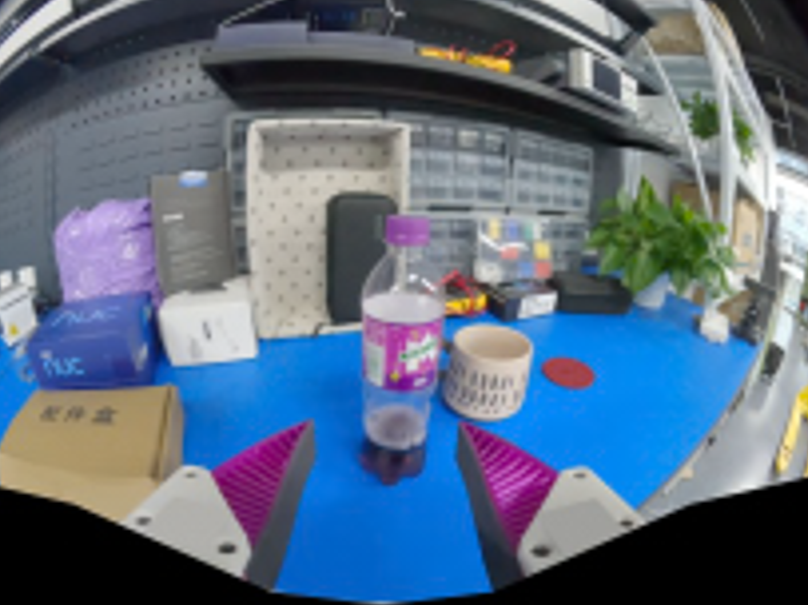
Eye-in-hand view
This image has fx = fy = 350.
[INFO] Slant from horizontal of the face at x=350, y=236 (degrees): 87
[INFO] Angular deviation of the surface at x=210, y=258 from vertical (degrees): 2
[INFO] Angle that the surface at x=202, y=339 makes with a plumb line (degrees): 0
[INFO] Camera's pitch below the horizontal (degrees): 22
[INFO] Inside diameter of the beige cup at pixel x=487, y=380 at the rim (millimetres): 86
